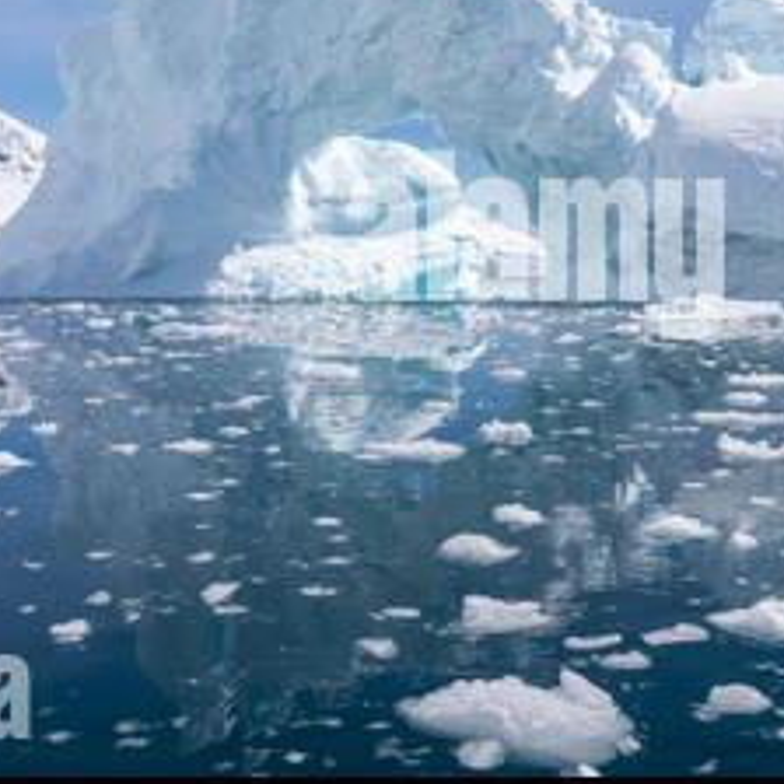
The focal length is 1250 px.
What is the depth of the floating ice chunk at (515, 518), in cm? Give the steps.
Endpoints: (492, 518), (543, 515)
Real size ≈ 38.7 cm
Size in the image = √((543 − 492)² + (518 − 515)²) = 51 px
Depth = focal length × real size ÷ size in the image = 1250 × 38.7 ÷ 51 = 948.5 cm
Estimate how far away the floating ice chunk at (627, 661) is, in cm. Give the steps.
Endpoints: (596, 660), (651, 660)
Real size ≈ 28.7 cm
Size in the image = 651 − 596 = 55 px
Depth = focal length × real size ÷ size in the image = 1250 × 28.7 ÷ 55 = 652.3 cm
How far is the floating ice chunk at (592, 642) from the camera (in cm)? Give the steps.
Endpoints: (563, 645), (622, 641)
Real size ≈ 32.7 cm
Size in the image = √((622 − 563)² + (645 − 641)²) = 59 px
Depth = focal length × real size ÷ size in the image = 1250 × 32.7 ÷ 59 = 692.8 cm
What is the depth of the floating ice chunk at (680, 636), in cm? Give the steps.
Endpoints: (641, 638), (708, 631)
Real size ≈ 37.5 cm
Size in the image = √((708 − 641)² + (638 − 631)²) = 67 px
Depth = focal length × real size ÷ size in the image = 1250 × 37.5 ÷ 67 = 699.6 cm
